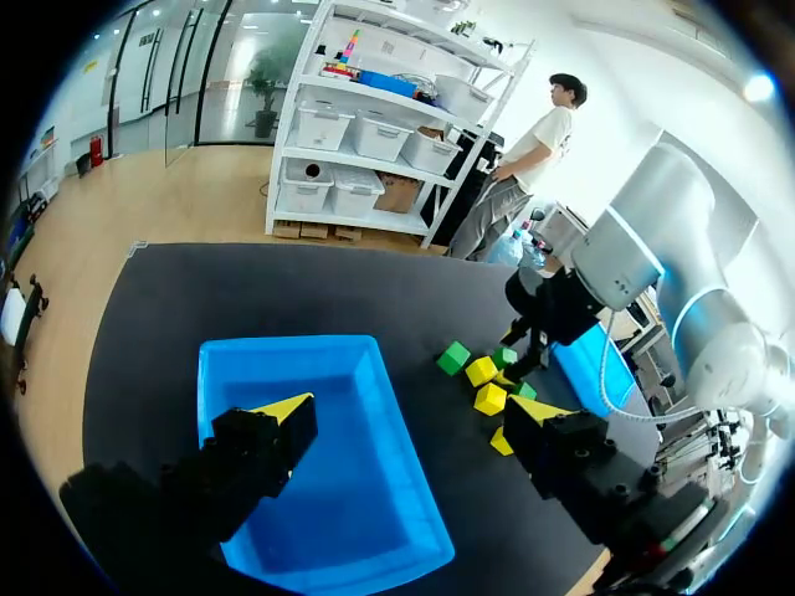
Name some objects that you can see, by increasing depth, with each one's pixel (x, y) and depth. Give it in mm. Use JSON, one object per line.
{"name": "yellow cube", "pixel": [498, 442], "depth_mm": 288}
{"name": "yellow cube", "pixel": [490, 399], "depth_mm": 309}
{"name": "green cube", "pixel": [455, 358], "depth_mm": 336}
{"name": "yellow cube", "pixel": [482, 370], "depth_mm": 339}
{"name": "green cube", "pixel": [524, 390], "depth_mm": 341}
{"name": "green cube", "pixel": [503, 356], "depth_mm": 354}
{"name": "blue plastic bin", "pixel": [580, 360], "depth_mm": 415}
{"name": "blue plastic bin", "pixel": [386, 82], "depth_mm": 965}
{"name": "clear plastic storage box", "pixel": [323, 126], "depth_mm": 1028}
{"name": "clear plastic storage box", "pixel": [375, 135], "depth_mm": 1170}
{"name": "white storage shelf", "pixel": [345, 154], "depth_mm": 1180}
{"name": "clear plastic storage box", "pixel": [299, 193], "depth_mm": 1278}
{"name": "cardboard box", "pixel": [282, 229], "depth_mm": 1390}
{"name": "clear plastic storage box", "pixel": [355, 191], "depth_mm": 1391}
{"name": "cardboard box", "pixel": [311, 230], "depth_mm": 1475}
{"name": "cardboard box", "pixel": [350, 234], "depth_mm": 1588}
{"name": "cardboard box", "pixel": [401, 193], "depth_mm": 1645}
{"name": "large water bottle", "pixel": [508, 251], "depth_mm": 1656}

